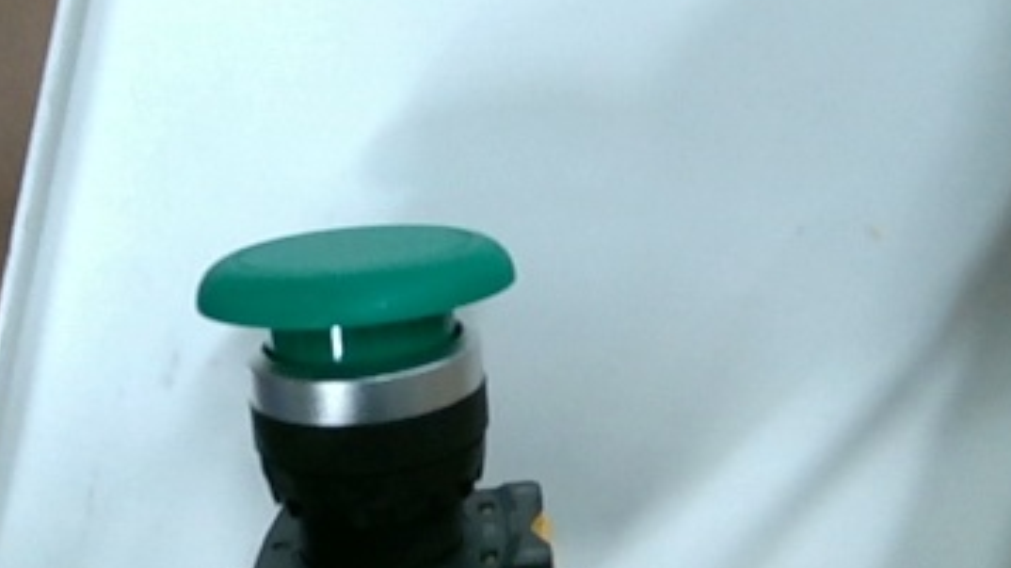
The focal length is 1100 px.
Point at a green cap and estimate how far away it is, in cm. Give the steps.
Pixel: (354, 284)
Edges: (199, 300), (478, 300)
Apparent span = 478 − 199 = 279 px
True span ≈ 3.4 cm
Depth = focal length × true span / apparent span = 1100 × 3.4 / 279 = 13.4 cm
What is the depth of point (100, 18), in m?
0.233
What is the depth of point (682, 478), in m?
0.254
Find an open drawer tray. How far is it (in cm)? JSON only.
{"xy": [693, 114], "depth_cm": 24.0}
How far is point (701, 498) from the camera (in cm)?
25.6
